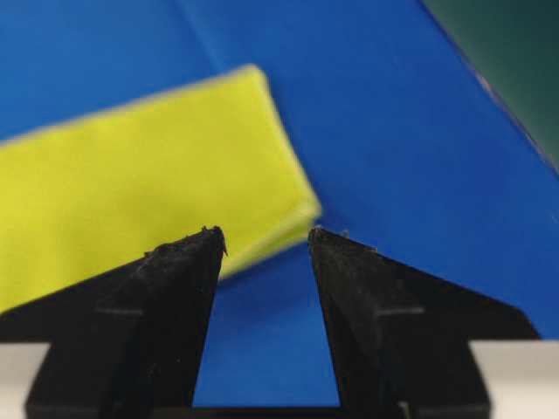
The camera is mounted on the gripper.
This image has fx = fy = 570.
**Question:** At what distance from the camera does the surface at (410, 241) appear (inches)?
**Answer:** About 13.8 inches from the camera.

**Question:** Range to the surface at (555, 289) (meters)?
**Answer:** The camera is 0.337 meters from the surface at (555, 289).

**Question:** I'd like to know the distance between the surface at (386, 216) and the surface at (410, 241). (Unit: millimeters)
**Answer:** It comes to 22 millimeters.

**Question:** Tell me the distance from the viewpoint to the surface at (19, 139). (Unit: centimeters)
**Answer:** Roughly 37.6 centimeters from the viewpoint.

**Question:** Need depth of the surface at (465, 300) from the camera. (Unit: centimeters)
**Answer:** 9.2 centimeters or so.

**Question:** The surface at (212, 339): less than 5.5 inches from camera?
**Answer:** No

